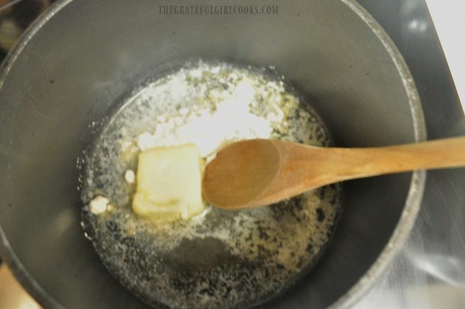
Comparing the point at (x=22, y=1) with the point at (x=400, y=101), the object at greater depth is the point at (x=22, y=1).
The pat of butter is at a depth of 30.8 centimetres.
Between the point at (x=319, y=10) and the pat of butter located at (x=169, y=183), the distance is 11.1 centimetres.
